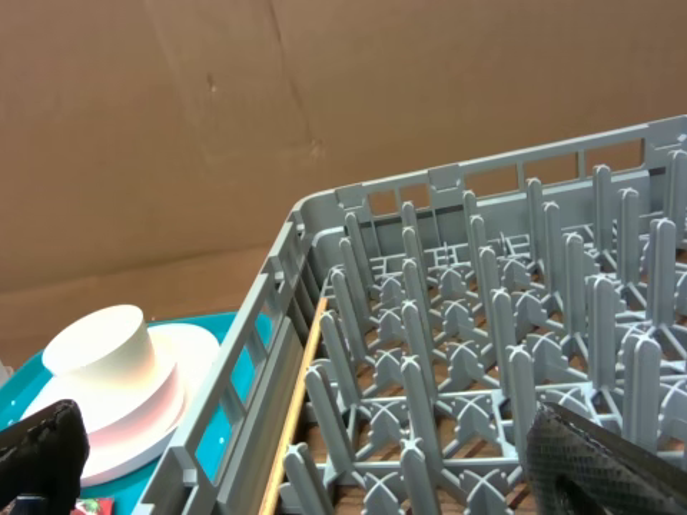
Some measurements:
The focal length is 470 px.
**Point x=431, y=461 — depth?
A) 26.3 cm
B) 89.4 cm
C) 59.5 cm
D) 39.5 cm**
A) 26.3 cm

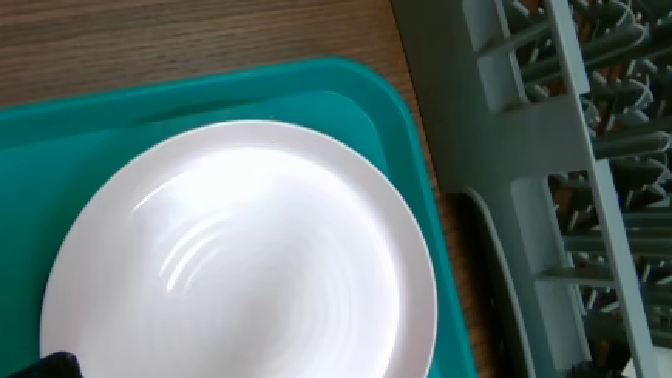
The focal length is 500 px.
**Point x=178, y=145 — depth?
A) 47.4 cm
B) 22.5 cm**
B) 22.5 cm

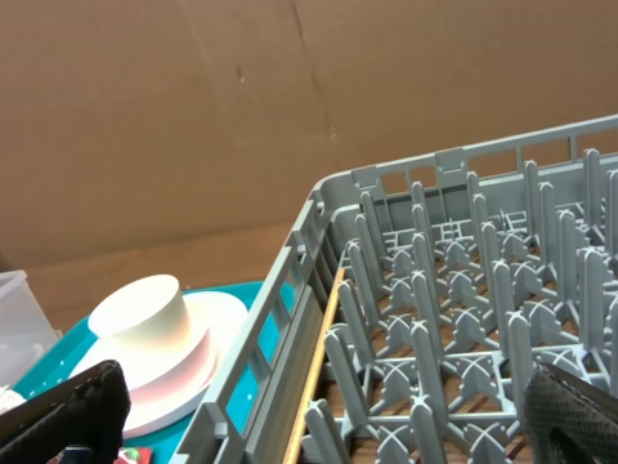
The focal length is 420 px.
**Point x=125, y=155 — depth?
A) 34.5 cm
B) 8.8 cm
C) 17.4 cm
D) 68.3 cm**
D) 68.3 cm

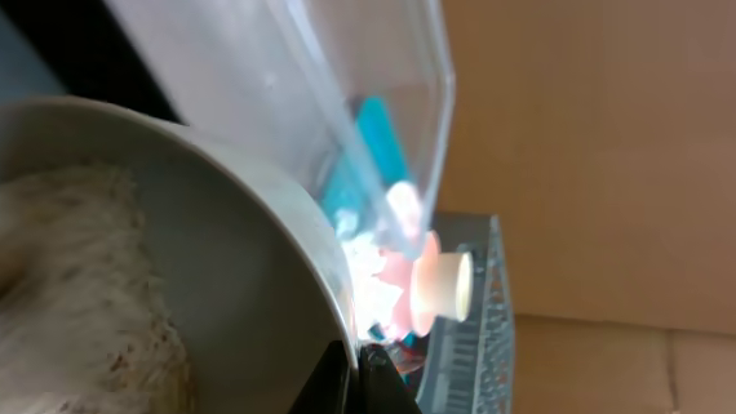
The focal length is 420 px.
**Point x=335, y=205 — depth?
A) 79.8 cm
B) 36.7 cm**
B) 36.7 cm

